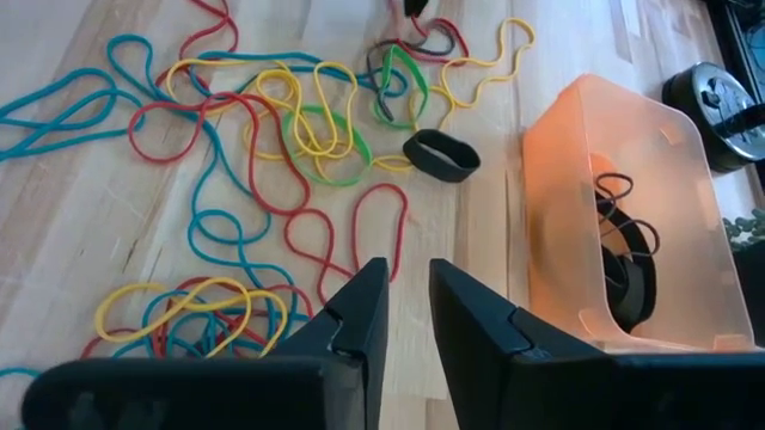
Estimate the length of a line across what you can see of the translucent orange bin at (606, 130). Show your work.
Actual size ≈ 13.7 cm
Edge pixels: (527, 219), (717, 210)
Apparent size = √((717 - 527)² + (219 - 210)²) = 190 px
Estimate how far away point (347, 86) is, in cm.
27.9
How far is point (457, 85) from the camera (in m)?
0.320
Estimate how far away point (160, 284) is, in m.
0.195
